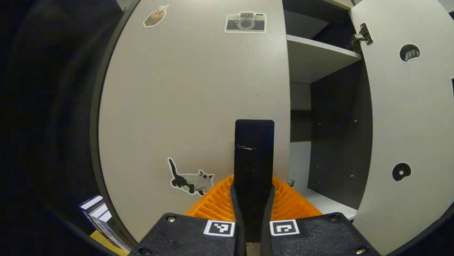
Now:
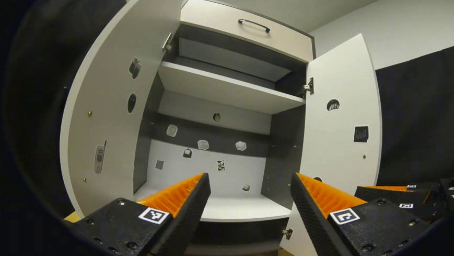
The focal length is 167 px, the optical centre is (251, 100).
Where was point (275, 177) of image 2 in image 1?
[328, 165]
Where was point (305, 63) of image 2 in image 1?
[346, 9]
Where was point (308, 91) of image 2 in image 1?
[363, 41]
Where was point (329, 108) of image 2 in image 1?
[404, 57]
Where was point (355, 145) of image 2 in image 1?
out of view
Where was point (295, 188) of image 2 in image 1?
on the gripper
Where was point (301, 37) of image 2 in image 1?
out of view
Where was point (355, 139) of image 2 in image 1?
out of view
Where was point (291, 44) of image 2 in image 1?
out of view
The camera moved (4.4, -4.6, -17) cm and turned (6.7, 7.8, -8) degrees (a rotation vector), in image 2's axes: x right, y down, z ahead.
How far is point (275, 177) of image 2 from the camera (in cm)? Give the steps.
Match in image 1: (328, 165)
Lens distortion: too large to triangulate
Depth by eye ≈ 60.3 cm
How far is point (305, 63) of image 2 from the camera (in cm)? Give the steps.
Match in image 1: (346, 9)
Lens distortion: too large to triangulate
Depth by eye ≈ 54.9 cm
